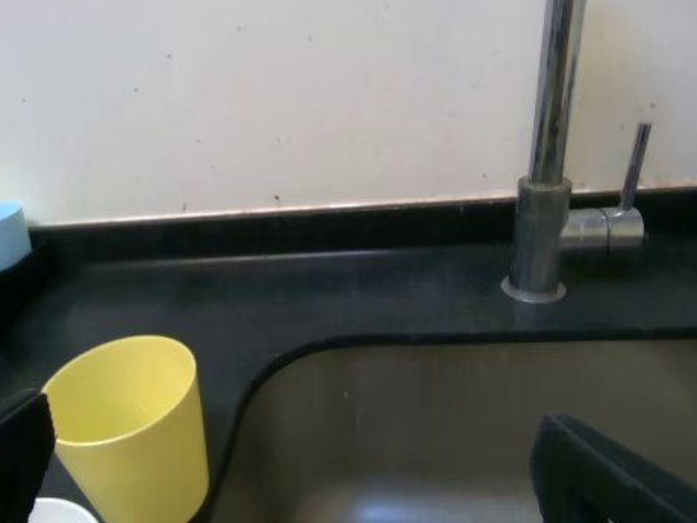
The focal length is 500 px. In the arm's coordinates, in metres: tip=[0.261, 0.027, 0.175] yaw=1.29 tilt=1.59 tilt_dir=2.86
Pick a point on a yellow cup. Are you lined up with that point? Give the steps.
Yellow cup: at (123, 393)
Going straight down, the gripper lands: below the picture
Gap right in the picture ≈ -0.109 m
Gap up in the picture ≈ 0.127 m
Picture right, in the arm's axes = (cos(yaw), sin(yaw)) = (cos(1.29), sin(1.29)) = (0.277, 0.961)
Picture up, in the arm's axes = (-sin(yaw), cos(yaw)) = (-0.961, 0.277)
Move = gap right · picture right + gap up · picture up = -0.109 · (0.277, 0.961) + 0.127 · (-0.961, 0.277) = (-0.152, -0.070) m
New position = tip + move = (0.261, 0.027) + (-0.152, -0.070) = (0.109, -0.043) m
Length of the move = √((-0.152)² + (-0.070)²) = 0.167 m
Lined up (within 0.02 m)? 0.167 ≥ 0.02, so no
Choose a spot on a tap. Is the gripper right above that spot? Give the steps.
Tap: at (555, 228)
Going straight down, the gripper lands: below the picture
Gap right in the picture ≈ 0.177 m
Gap up in the picture ≈ 0.263 m
Picture right, in the arm's axes = (cos(yaw), sin(yaw)) = (cos(1.29), sin(1.29)) = (0.277, 0.961)
Picture up, in the arm's axes = (-sin(yaw), cos(yaw)) = (-0.961, 0.277)
Move = gap right · picture right + gap up · picture up = 0.177 · (0.277, 0.961) + 0.263 · (-0.961, 0.277) = (-0.204, 0.243) m
New position = tip + move = (0.261, 0.027) + (-0.204, 0.243) = (0.057, 0.270) m
Length of the move = √((-0.204)² + 0.243²) = 0.317 m
Lined up (within 0.02 m)? 0.317 ≥ 0.02, so no
